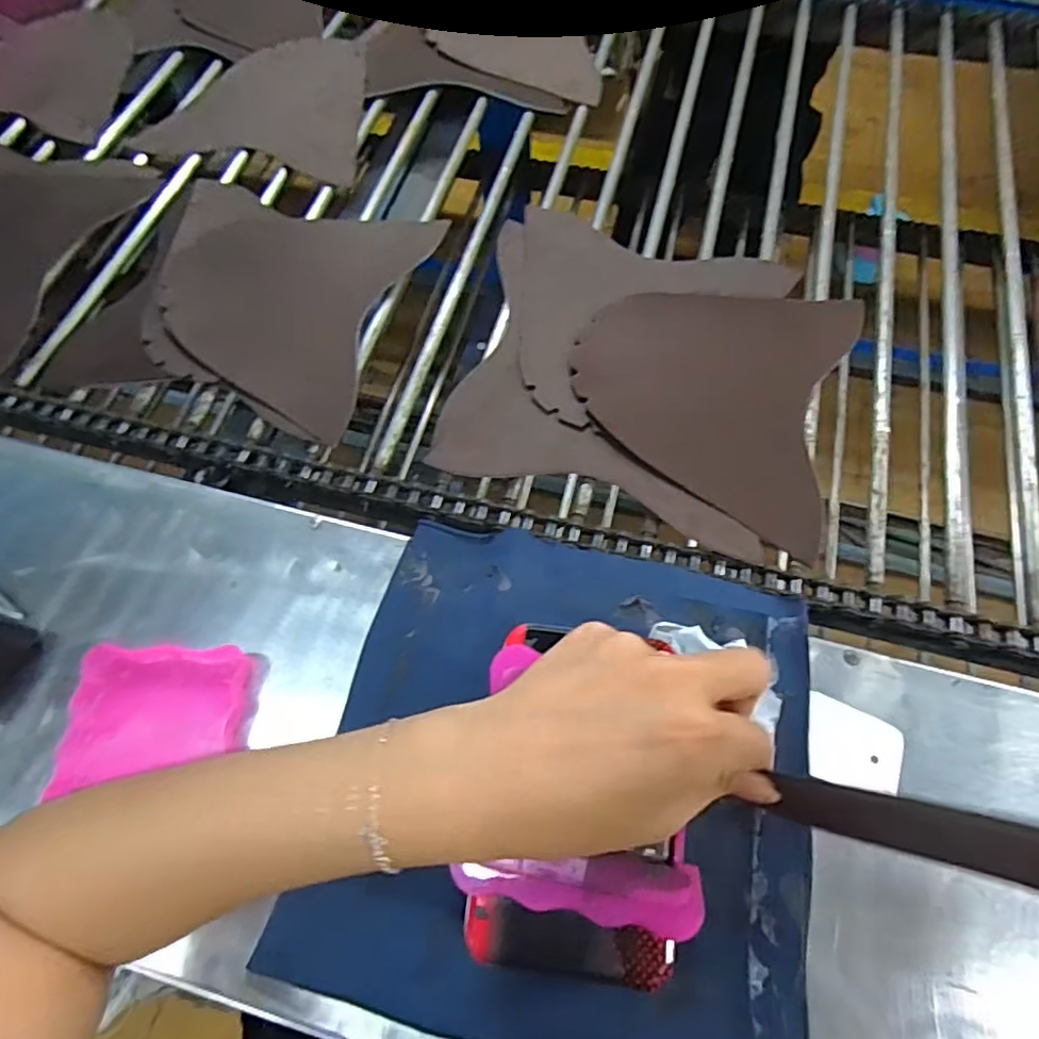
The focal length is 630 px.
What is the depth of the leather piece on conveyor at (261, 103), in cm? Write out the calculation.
Endpoints: (128, 142), (352, 179)
Real size ≈ 26.2 cm
Size in the image = sqrt((352 - 128)^2 + (179 - 142)^2) = 227 px
Distance = focal length * real size / size in the image = 630 * 26.2 / 227 = 72.7 cm
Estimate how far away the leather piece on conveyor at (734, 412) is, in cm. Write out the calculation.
Endpoints: (575, 345), (854, 345)
Real size ≈ 23.6 cm
Size in the image = 854 - 575 = 279 px
Distance = focal length * real size / size in the image = 630 * 23.6 / 279 = 53.3 cm
